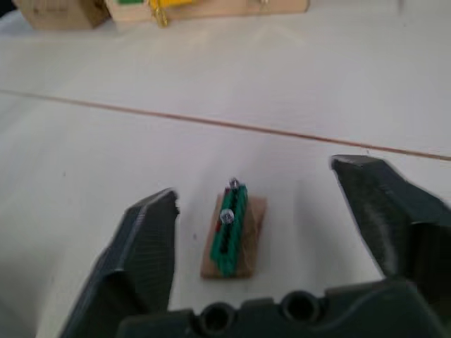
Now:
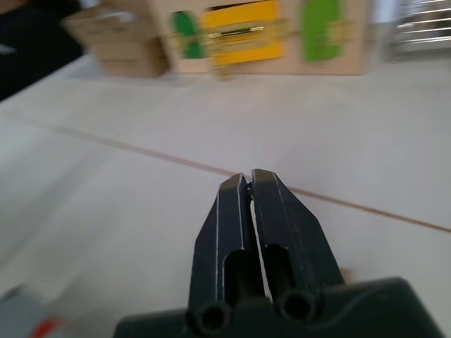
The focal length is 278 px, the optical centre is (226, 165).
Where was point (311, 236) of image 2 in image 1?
on the gripper
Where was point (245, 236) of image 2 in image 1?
on the gripper
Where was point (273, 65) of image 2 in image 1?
[217, 7]
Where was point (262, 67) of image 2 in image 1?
[205, 9]
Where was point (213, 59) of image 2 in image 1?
[149, 2]
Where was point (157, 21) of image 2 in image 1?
out of view
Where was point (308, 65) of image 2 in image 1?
[253, 4]
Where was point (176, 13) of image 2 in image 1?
out of view
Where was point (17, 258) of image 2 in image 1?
out of view
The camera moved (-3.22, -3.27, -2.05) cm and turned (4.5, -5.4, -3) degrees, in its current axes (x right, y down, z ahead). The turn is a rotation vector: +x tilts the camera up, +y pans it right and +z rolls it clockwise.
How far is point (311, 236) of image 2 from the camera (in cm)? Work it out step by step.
In image 1: it moves with the camera, so can't triangulate
Depth by eye ≈ 6.7 cm
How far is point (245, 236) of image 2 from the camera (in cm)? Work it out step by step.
In image 1: it moves with the camera, so can't triangulate
Depth by eye ≈ 6.7 cm
